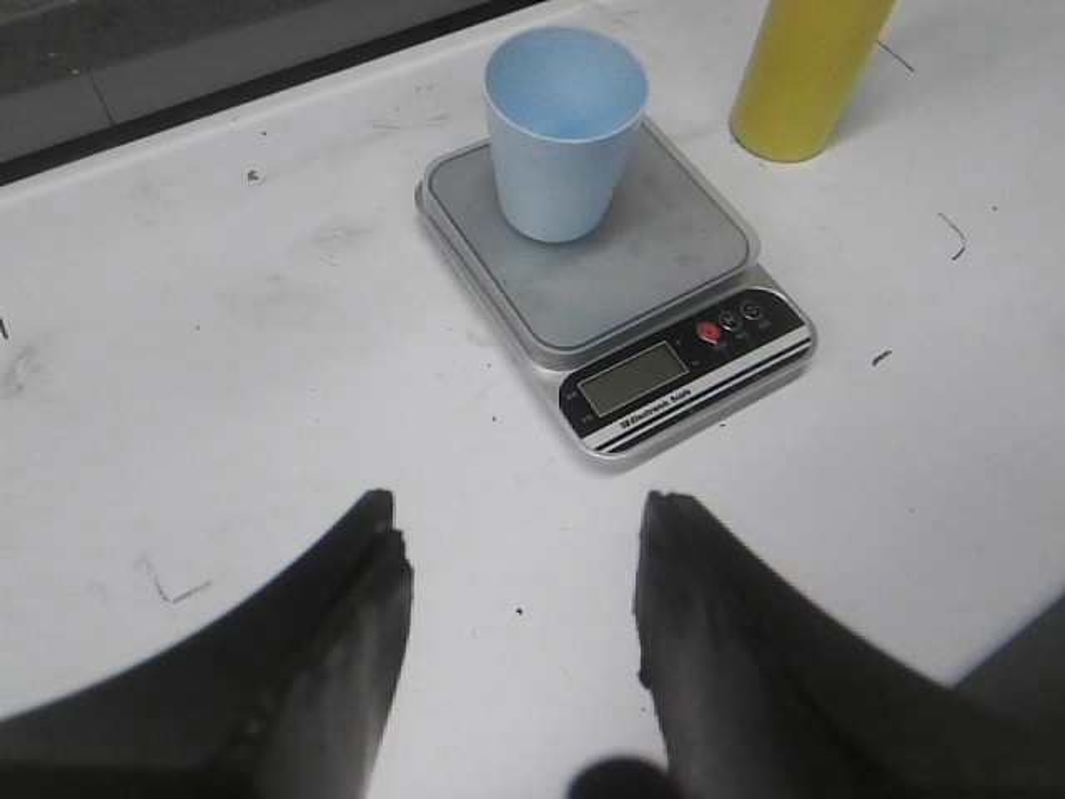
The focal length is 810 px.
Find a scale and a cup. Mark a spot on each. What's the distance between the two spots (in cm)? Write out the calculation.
Scale: pixel (649, 325), depth ≈ 41.4 cm
Cup: pixel (563, 87), depth ≈ 40.6 cm
Gap in the image plane ≈ 12.6 cm
Depth gap = 41.4 - 40.6 = 0.8 cm
Total distance = sqrt(gap in the image plane^2 + depth gap^2) = sqrt(12.6^2 + 0.8^2) = 12.6 cm
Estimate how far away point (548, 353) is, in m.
0.394
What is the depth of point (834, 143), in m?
0.532
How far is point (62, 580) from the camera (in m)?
0.358
